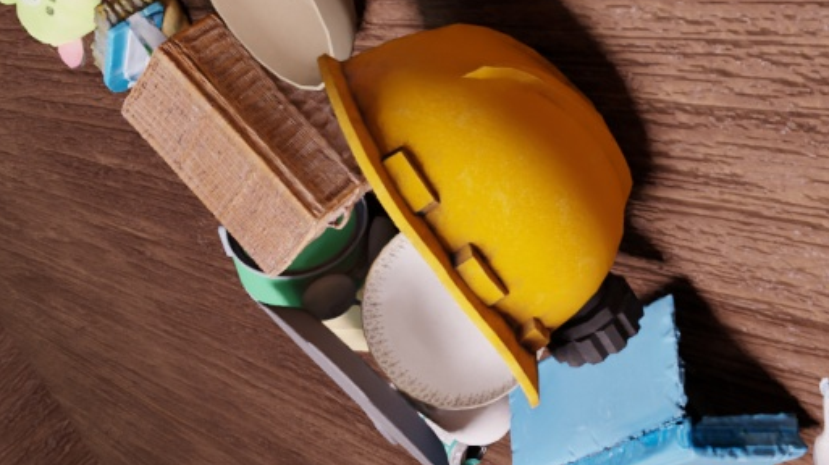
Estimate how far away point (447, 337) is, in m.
1.09
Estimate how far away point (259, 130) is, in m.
1.12
